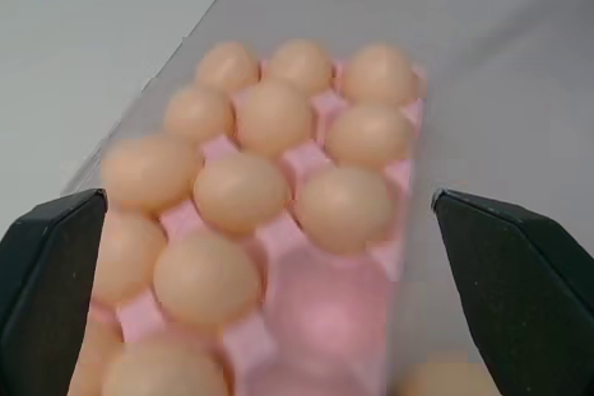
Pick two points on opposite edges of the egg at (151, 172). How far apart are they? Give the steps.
Actual span ≈ 3.6 cm
Opposite edges: (151, 135), (151, 213)
Apparent span = 213 - 135 = 78 px
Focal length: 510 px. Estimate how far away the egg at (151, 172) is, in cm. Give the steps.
Distance from the camera = focal length * actual span / apparent span = 510 * 3.6 / 78 = 23.5 cm
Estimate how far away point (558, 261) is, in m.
0.071
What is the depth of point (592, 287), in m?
0.066
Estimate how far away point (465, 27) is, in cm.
33.3
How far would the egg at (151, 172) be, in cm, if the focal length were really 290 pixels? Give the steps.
Distance from the camera = focal length * actual span / apparent span = 290 * 3.6 / 78 = 13.4 cm
